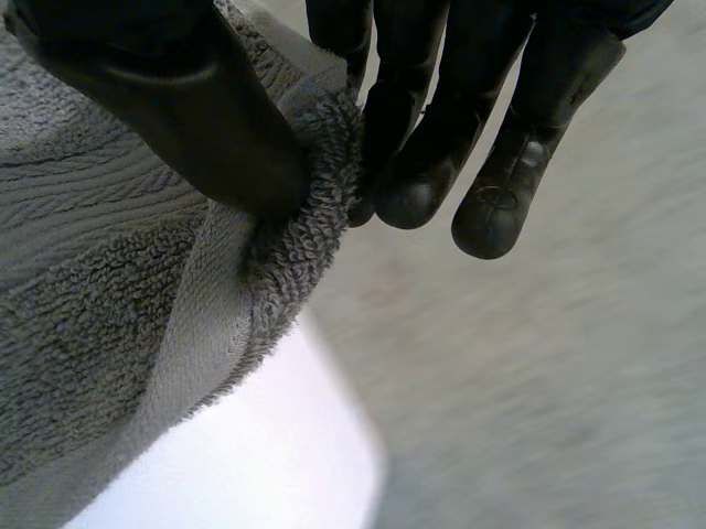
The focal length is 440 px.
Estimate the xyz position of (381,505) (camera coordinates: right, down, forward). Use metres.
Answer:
(0.049, 0.373, 0.658)

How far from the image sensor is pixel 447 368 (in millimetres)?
593

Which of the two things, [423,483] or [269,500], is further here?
[423,483]

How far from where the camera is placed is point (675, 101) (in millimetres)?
470

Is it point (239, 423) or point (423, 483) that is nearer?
point (239, 423)

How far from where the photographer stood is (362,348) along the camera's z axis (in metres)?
0.617

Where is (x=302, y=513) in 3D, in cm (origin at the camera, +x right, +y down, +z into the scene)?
(-5.1, 27.8, 47.5)

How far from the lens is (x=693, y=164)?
477 millimetres

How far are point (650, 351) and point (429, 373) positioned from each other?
27.1 centimetres

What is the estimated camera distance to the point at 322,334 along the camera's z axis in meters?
0.628

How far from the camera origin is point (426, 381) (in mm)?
604

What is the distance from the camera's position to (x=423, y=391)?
608 mm

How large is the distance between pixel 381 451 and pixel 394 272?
27.2 cm

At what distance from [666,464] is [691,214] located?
0.317 meters

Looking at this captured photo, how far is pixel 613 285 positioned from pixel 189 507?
1.676ft

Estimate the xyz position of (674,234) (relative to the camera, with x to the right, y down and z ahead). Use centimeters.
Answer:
(37.4, -3.1, 49.5)

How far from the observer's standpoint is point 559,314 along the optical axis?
0.544 m

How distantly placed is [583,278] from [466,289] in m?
0.140

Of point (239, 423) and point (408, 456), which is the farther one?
point (408, 456)

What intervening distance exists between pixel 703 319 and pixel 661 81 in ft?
0.908

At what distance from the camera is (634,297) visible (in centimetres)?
51.7
